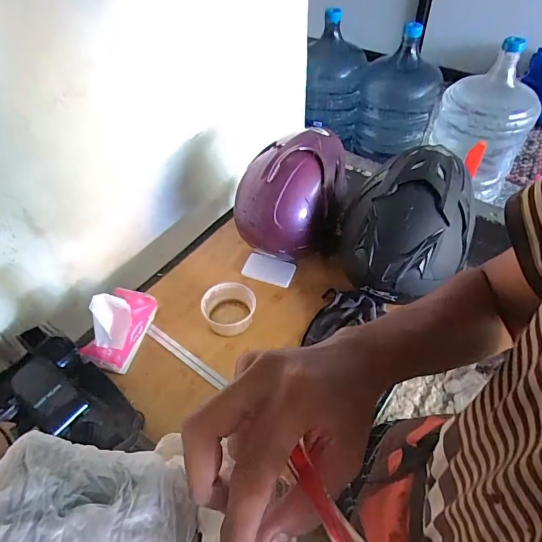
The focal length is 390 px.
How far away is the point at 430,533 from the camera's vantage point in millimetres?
348

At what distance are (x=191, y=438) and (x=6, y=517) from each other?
0.08 metres

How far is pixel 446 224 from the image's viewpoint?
691 millimetres

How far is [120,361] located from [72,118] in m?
0.48

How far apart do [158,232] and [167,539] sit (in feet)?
3.13

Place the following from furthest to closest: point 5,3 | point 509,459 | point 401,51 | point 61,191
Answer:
1. point 401,51
2. point 61,191
3. point 5,3
4. point 509,459

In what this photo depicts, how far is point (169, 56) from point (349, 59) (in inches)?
24.89

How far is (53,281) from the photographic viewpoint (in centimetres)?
85.6

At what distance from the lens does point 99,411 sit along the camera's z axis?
0.71 m

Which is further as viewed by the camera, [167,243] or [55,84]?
[167,243]

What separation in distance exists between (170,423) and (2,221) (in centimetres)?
49.5

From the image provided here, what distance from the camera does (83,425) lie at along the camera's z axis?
68.6 cm

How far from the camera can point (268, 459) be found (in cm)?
18.5

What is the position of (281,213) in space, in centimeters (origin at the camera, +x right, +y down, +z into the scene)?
(2.3, -12.2, 82.3)

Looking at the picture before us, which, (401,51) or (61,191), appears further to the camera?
(401,51)

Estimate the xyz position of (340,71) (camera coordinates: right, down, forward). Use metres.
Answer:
(0.237, -0.680, 1.338)

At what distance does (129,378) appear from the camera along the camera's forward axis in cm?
79.9

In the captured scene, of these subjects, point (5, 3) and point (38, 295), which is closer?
point (5, 3)

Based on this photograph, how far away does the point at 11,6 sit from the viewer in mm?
599

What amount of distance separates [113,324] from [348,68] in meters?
1.12

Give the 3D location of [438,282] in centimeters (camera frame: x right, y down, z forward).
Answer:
(30.7, 2.1, 71.9)

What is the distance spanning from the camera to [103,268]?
953mm

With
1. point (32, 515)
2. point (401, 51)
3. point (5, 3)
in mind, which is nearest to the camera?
point (32, 515)
